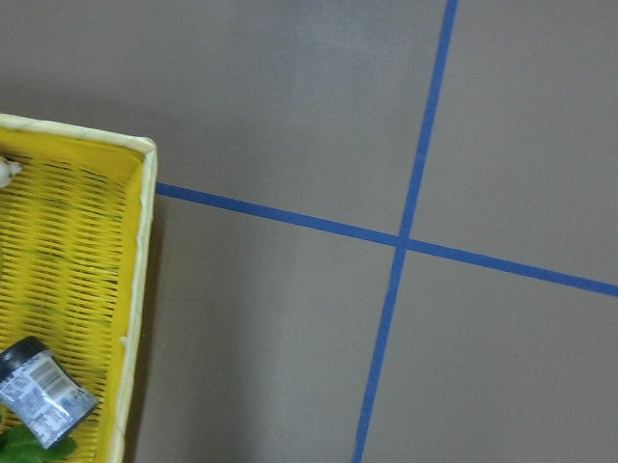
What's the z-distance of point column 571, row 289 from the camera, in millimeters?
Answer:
419 millimeters
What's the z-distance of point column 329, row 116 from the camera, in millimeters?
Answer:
405 millimeters
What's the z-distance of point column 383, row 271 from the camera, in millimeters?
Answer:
409 millimeters
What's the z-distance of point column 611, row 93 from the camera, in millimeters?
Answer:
420 millimeters
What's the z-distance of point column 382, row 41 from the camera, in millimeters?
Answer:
407 millimeters
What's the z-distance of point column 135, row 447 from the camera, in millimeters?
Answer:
395 millimeters
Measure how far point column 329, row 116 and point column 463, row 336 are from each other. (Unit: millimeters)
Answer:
238 millimeters
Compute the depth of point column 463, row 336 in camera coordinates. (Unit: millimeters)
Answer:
414 millimeters
